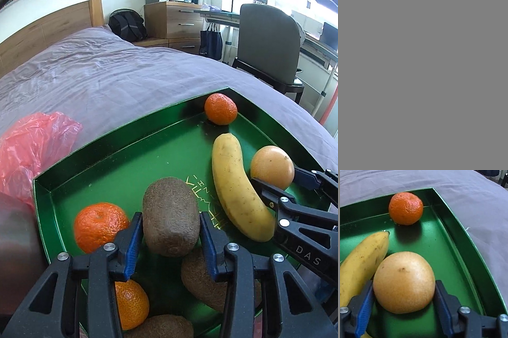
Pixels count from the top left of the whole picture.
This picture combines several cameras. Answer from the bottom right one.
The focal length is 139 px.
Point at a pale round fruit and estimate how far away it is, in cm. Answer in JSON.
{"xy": [404, 281], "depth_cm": 8.9}
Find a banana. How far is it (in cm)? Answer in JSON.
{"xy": [358, 267], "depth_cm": 11.8}
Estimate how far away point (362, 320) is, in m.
0.075
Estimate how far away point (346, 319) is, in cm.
6.9
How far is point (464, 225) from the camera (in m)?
0.174
